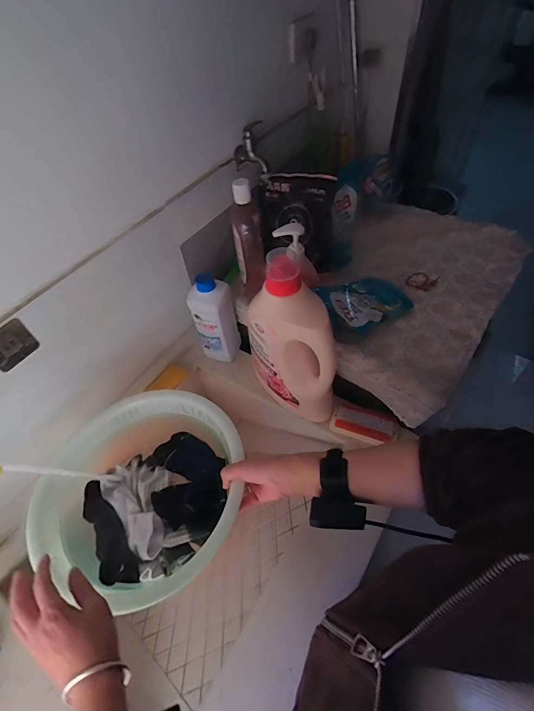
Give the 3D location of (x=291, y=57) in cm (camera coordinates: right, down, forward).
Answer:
(5.7, -69.3, 84.9)

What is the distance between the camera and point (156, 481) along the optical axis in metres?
0.65

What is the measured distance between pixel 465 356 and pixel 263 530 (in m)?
0.52

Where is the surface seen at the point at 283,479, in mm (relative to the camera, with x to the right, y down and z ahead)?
(23, 171, 502)

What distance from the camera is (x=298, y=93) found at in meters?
0.91

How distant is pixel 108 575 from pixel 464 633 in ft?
1.67

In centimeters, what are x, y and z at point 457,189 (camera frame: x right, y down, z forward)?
(108.2, -94.4, 207.6)

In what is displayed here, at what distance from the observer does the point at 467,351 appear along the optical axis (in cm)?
72.5

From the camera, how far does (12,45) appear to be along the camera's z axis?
2.936ft

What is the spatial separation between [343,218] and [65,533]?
2.733 feet

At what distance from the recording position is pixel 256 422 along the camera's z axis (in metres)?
0.95

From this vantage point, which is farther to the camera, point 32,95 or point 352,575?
point 32,95

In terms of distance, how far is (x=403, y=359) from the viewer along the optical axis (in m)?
0.73

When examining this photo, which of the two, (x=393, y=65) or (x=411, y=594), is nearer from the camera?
(x=411, y=594)

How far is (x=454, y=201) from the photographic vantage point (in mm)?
2204

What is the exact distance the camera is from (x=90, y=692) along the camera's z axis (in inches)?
13.73

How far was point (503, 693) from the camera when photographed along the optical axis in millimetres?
188

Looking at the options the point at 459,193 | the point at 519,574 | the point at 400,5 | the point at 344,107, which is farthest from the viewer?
the point at 459,193

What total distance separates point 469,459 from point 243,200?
607mm

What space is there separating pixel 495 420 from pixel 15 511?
187.3cm

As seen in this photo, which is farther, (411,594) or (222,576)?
(222,576)

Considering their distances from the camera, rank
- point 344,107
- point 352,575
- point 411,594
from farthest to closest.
point 344,107, point 352,575, point 411,594

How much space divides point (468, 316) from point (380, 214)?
38.1cm
